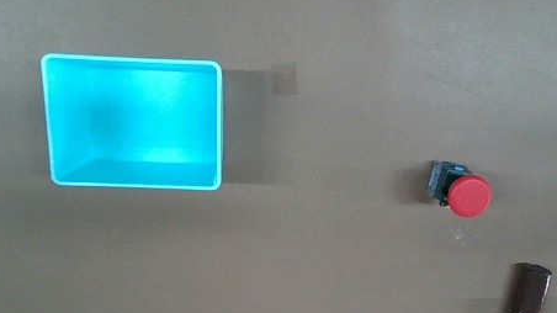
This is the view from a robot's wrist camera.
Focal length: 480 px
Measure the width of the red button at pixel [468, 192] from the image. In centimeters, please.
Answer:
It measures about 3.8 cm.
